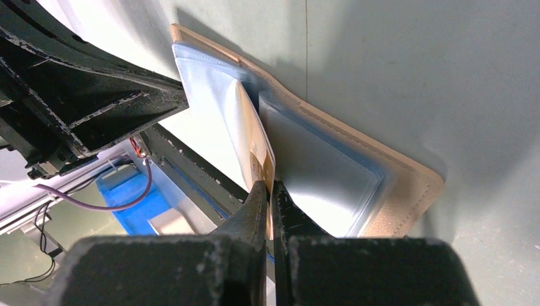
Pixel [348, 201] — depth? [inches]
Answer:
about 4.6 in
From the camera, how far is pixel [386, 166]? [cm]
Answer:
about 9.6 cm
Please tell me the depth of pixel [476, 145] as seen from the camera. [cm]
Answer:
about 7.4 cm
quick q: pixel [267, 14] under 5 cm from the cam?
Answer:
no
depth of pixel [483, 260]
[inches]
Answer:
about 3.6 in
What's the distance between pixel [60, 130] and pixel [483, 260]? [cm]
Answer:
about 22.7 cm
